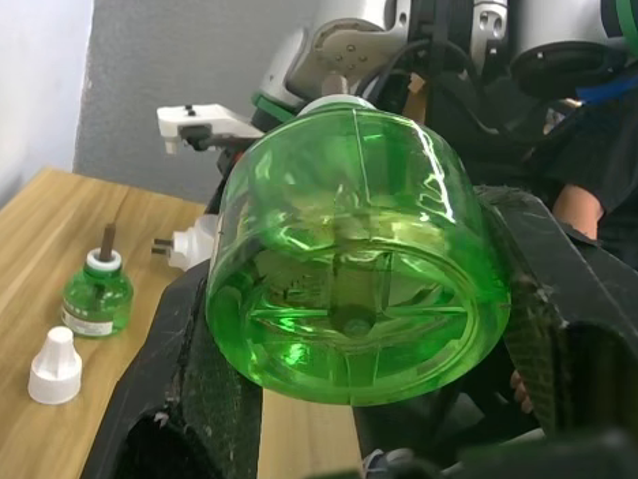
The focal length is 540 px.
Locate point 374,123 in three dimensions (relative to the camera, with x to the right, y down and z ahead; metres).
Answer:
(0.009, -0.019, 0.087)

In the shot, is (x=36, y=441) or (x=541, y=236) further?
(x=36, y=441)

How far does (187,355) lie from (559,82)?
12.74 inches

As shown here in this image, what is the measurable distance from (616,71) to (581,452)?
0.32 m

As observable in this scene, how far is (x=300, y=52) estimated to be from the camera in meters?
0.37

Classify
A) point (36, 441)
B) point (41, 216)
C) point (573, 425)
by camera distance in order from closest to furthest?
point (573, 425) < point (36, 441) < point (41, 216)

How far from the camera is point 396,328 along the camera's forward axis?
0.08 metres

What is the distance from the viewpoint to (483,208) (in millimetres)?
83

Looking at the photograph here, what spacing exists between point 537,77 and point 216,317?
12.29 inches

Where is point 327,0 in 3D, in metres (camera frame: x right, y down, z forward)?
(0.006, -0.155, 0.340)

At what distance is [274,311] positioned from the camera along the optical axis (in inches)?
3.02

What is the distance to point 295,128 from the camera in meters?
0.09

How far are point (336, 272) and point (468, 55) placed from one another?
0.988 ft

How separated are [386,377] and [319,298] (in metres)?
0.02

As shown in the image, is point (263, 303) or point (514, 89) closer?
point (263, 303)

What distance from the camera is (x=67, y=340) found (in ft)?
1.04

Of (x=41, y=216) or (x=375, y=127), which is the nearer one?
(x=375, y=127)

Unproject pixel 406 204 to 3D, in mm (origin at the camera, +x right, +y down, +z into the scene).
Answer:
(12, -5, 72)

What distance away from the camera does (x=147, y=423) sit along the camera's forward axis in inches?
2.52

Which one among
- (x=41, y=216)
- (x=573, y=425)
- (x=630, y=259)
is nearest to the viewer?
(x=573, y=425)

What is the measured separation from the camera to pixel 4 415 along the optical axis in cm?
30.0

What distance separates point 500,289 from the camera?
7.4cm

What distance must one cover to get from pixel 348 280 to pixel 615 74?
1.043 feet
